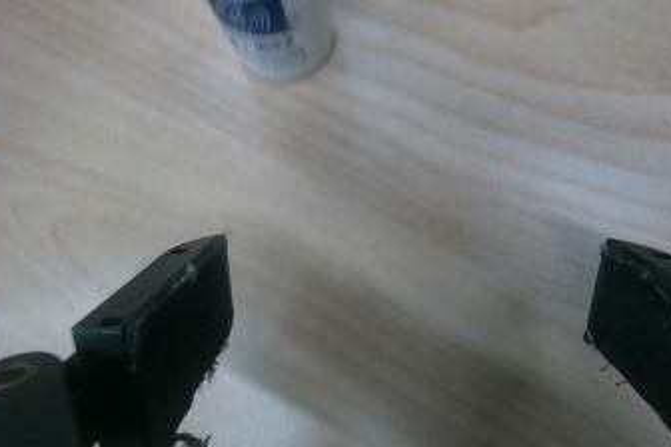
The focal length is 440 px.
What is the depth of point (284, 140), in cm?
12.9
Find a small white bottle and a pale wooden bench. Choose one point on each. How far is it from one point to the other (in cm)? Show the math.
Small white bottle: at (278, 34), depth ≈ 11.4 cm
Pale wooden bench: at (462, 150), depth ≈ 12.7 cm
Difference in the image plane ≈ 5.8 cm
Depth difference = 12.7 - 11.4 = 1.3 cm
Distance = sqrt(difference in the image plane^2 + depth difference^2) = sqrt(5.8^2 + 1.3^2) = 5.9 cm
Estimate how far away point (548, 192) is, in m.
0.124
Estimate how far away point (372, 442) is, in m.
0.114
